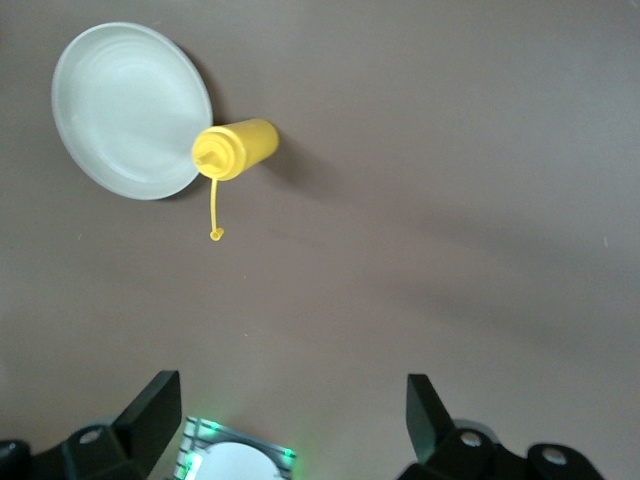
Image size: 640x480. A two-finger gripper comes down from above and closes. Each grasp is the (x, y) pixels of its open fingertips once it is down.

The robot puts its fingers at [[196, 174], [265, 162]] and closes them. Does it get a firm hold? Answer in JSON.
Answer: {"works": true}

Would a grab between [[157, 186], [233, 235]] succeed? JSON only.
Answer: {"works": false, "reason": "off_balance"}

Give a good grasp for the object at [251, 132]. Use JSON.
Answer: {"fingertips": [[192, 133], [258, 169]]}

